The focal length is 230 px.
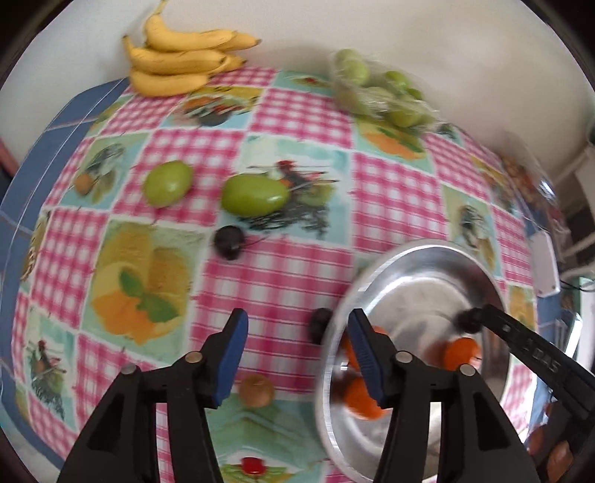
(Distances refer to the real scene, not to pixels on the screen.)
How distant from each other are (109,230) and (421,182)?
356mm

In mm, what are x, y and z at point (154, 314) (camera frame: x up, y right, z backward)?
(-48, -116, -156)

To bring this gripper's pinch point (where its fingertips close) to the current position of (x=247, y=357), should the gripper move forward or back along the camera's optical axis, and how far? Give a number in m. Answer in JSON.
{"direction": "forward", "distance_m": 0.027}

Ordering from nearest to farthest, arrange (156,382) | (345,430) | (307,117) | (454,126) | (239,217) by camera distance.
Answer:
(156,382)
(345,430)
(239,217)
(307,117)
(454,126)

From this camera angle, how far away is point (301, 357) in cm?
16.3

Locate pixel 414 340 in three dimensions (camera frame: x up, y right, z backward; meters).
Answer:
(-0.077, 0.107, -0.178)

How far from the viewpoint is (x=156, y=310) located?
0.517ft

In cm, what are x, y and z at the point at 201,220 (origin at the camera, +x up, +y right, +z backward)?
(3.2, -8.5, -19.0)

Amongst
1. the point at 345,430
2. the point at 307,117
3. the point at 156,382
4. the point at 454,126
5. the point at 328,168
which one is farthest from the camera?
the point at 454,126

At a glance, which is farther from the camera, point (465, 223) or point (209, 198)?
point (465, 223)

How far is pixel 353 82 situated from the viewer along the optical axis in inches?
8.80

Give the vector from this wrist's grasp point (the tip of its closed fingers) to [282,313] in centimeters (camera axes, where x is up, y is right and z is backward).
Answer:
(-1.0, -1.1, -4.2)

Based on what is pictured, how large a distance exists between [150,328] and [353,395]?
16.5 centimetres

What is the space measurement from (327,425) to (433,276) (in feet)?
0.547

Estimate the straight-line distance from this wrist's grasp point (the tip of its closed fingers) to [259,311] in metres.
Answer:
0.050

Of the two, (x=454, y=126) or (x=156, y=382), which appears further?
(x=454, y=126)

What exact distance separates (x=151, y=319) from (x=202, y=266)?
64 millimetres

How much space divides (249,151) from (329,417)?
0.817 feet

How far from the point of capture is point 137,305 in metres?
0.156

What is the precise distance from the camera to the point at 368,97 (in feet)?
0.745

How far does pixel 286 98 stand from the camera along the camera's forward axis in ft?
0.880

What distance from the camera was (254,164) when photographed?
8.51 inches

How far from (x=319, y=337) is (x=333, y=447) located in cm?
8.3

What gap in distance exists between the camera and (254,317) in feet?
0.554

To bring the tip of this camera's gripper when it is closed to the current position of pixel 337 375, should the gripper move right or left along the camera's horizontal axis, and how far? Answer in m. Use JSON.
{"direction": "right", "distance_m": 0.031}

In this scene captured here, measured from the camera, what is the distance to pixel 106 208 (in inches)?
6.99

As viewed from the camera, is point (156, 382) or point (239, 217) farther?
point (239, 217)
